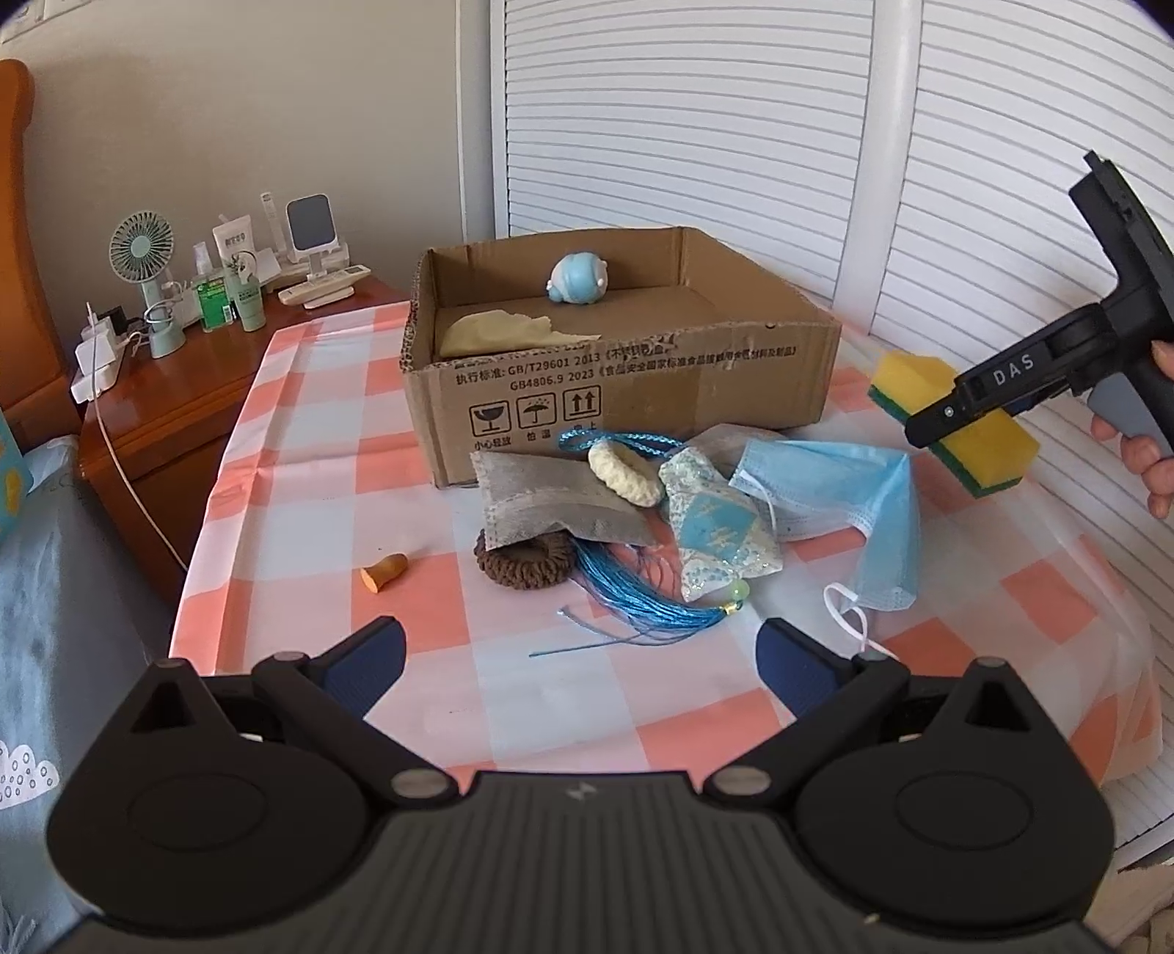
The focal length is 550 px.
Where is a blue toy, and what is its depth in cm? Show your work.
Location: (580, 273)
Endpoints: (550, 278), (607, 278)
Size in the image = 607 - 550 = 57 px
Real size: about 4.8 cm
Depth = focal length * real size / size in the image = 550 * 4.8 / 57 = 46.3 cm
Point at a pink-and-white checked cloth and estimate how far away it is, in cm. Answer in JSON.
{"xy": [323, 488], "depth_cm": 29.4}
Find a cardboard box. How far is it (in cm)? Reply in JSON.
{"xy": [706, 339], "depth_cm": 27.0}
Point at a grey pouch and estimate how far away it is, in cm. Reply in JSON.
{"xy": [532, 494], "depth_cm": 25.4}
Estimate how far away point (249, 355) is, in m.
0.55
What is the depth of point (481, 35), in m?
0.75
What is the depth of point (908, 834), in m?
0.04
